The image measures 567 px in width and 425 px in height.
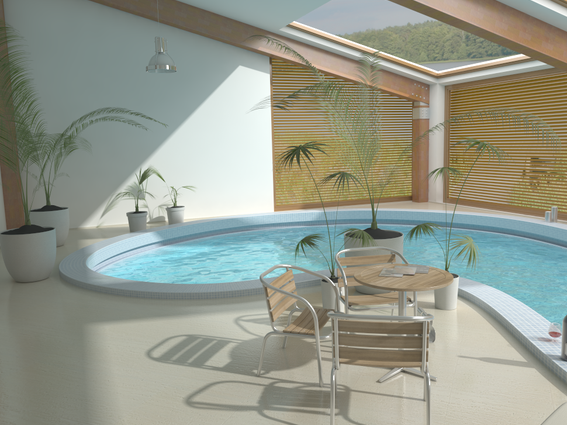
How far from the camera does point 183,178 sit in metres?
11.6

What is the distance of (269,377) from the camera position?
148 inches

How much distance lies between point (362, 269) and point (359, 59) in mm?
9526

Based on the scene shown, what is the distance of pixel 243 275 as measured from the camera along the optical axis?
7.70 metres

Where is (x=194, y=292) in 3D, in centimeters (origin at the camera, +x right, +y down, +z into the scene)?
(-98, 88, 572)

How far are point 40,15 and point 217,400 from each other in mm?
9529

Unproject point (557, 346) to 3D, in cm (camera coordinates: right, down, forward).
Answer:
(211, 103, 397)

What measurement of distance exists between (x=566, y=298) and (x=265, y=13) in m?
7.63

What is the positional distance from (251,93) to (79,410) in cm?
955

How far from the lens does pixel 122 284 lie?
613 cm

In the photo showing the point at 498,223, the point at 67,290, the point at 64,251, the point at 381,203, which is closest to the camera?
the point at 67,290

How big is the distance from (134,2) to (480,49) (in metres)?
12.0

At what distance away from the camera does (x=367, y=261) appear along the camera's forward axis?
4.58 meters

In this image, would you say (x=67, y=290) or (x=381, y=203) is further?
(x=381, y=203)

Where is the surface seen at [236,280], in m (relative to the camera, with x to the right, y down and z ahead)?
(-0.67, 0.98, 7.42)

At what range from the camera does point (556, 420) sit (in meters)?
2.29

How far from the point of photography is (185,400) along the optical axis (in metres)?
3.46

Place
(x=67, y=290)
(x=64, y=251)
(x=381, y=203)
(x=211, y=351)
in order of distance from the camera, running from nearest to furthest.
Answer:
1. (x=211, y=351)
2. (x=67, y=290)
3. (x=64, y=251)
4. (x=381, y=203)

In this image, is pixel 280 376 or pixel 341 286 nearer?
pixel 280 376

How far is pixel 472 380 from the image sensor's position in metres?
3.63

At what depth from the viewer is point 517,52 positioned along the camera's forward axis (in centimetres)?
1690

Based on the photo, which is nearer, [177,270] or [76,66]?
[177,270]

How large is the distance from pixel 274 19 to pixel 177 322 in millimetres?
7731
